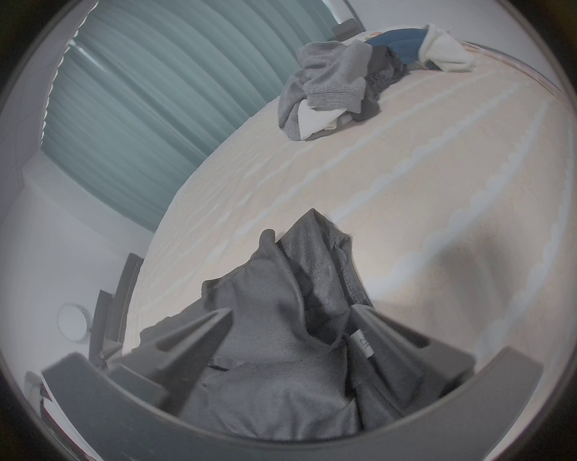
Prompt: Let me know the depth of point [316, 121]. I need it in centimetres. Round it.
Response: 22

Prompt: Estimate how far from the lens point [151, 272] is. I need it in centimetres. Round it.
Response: 53

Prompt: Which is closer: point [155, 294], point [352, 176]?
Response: point [352, 176]

